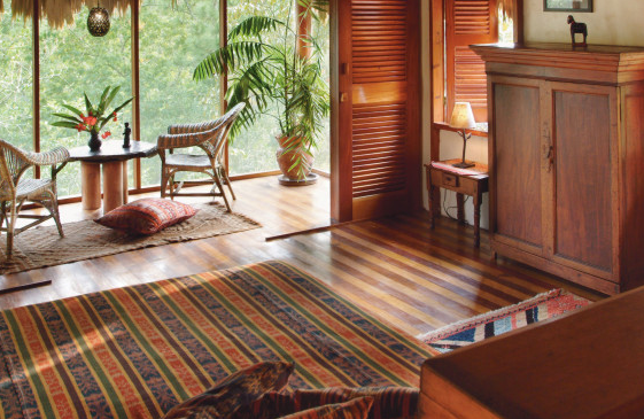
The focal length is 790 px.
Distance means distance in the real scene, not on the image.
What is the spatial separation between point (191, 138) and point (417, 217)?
2019mm

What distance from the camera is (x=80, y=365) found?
285 centimetres

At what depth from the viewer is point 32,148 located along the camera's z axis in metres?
7.15

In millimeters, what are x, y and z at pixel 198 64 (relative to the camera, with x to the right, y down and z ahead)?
(-1219, -1424, 7755)

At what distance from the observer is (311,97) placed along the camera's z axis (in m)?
7.57

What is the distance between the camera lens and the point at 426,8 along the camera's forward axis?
21.0ft

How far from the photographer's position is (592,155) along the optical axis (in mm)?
4548

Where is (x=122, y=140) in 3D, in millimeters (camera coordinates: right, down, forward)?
(-1858, -642, 7368)

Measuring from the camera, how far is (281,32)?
803 cm

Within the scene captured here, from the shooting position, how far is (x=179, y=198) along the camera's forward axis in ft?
24.6

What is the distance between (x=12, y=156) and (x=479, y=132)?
340cm

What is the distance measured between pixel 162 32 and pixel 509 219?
13.2 ft

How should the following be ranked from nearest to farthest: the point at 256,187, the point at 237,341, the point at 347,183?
the point at 237,341
the point at 347,183
the point at 256,187

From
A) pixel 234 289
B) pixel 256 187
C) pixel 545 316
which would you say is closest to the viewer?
pixel 234 289

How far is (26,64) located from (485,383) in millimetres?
7062

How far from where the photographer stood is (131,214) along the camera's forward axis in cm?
622

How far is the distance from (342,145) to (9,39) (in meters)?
3.10

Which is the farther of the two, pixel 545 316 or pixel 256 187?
pixel 256 187

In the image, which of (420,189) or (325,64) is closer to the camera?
(420,189)

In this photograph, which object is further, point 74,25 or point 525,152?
point 74,25

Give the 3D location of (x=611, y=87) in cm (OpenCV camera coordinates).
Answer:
(161, -68, 433)

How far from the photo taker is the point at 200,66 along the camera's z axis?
767cm

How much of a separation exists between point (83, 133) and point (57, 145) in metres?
0.26
